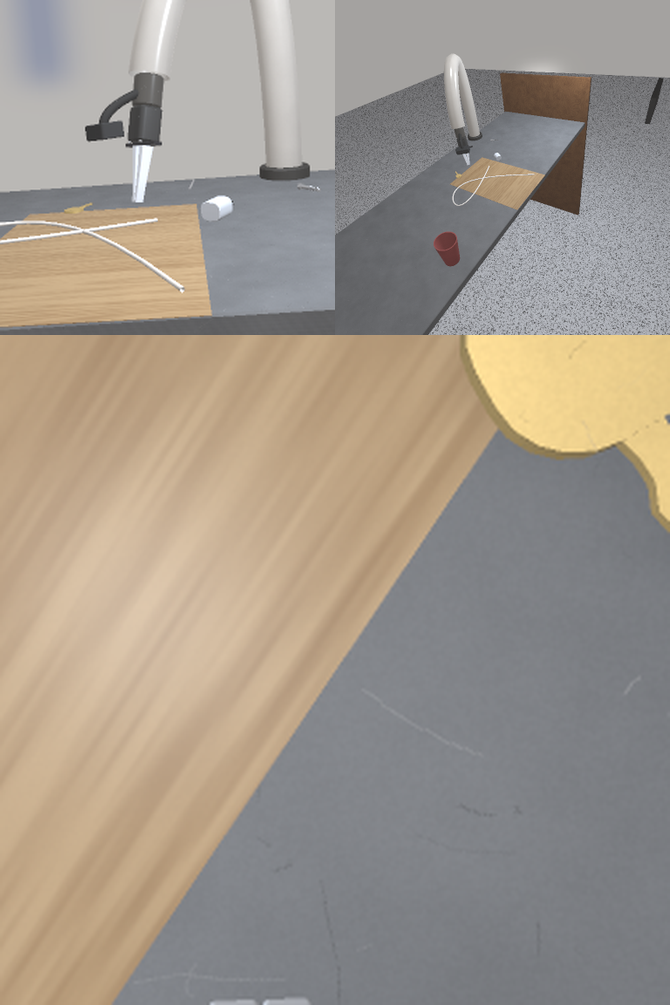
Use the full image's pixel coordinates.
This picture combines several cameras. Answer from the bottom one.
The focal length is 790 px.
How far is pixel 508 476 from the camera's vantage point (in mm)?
108

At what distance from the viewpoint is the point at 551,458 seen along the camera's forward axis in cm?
10.8

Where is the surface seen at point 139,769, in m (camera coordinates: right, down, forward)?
(-0.026, 0.013, 0.100)

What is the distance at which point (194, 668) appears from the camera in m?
0.102

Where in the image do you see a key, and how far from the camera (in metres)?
[612, 389], 0.105 metres

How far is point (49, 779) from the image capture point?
0.099 metres

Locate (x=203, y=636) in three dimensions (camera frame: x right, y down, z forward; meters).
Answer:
(-0.017, -0.004, 0.102)

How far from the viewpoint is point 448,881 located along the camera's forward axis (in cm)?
10.5

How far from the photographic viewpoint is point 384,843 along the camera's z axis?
10.4 cm

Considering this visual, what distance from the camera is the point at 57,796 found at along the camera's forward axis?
99mm

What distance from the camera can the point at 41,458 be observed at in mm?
100
